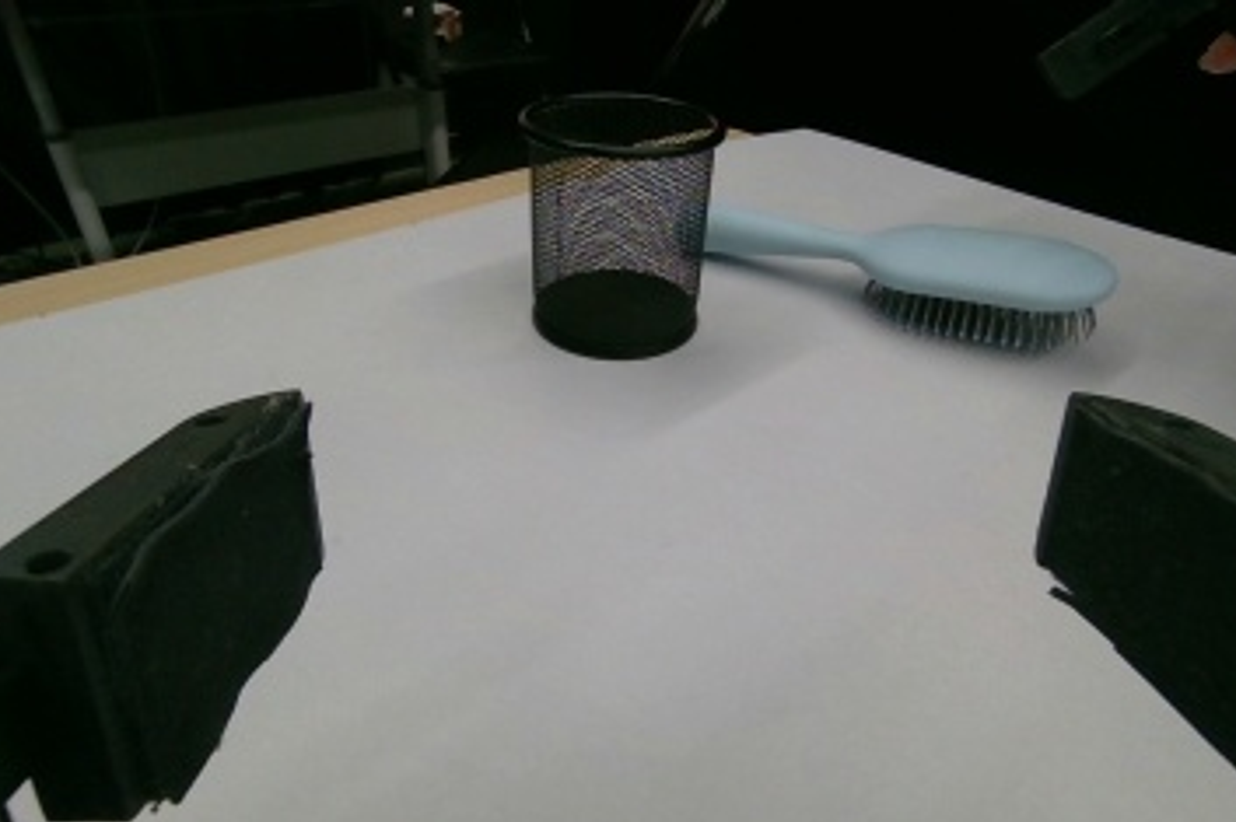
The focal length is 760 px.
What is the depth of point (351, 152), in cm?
172.3
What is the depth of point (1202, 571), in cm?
7.3
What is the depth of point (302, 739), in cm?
19.9
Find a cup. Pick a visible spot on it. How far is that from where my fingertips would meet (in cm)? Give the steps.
Where the fingertips would meet: pixel (696, 433), depth ≈ 11.2 cm
Cup: pixel (600, 281), depth ≈ 33.5 cm
Ahead = object depth - fingertip depth = 33.5 - 11.2 = 22.3 cm
Right of the fingertips ≈ -2.2 cm
Down from the fingertips ≈ -6.3 cm
Distance = √(ahead² + right² + down²) = √(22.3² + (-2.2)² + (-6.3)²) = 23.3 cm
